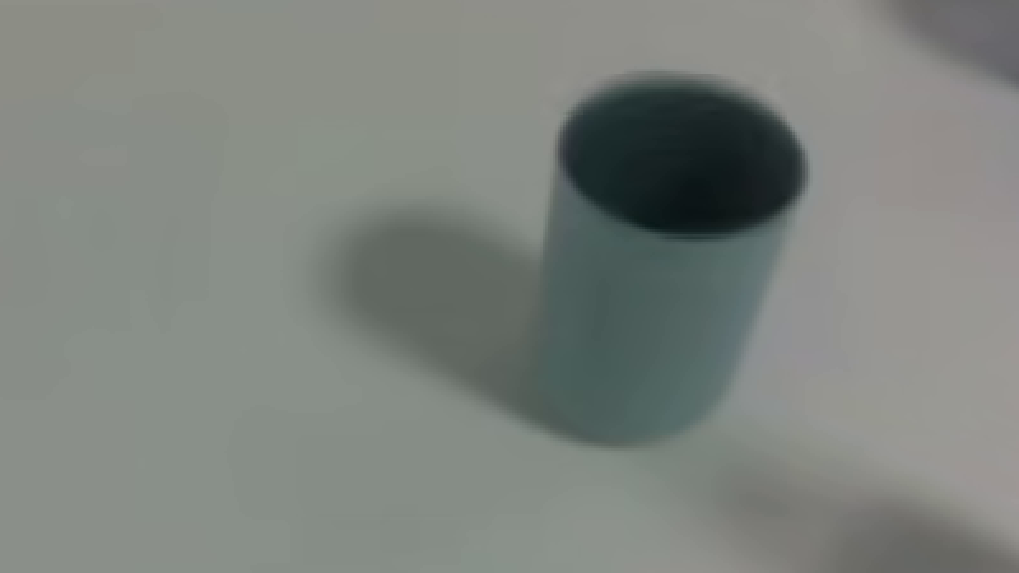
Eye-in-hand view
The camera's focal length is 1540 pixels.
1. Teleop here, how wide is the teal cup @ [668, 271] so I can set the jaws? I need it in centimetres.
Around 6.4 cm across.
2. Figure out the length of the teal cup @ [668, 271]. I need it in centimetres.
I make the teal cup @ [668, 271] about 11.3 cm.
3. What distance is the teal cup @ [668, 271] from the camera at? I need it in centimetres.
43.3 cm or so.
